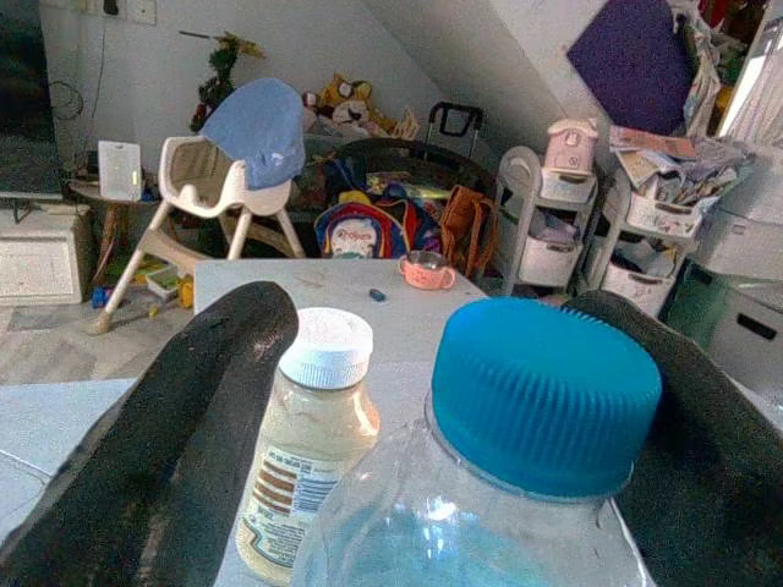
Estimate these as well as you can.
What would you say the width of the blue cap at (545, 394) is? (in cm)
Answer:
2.9cm
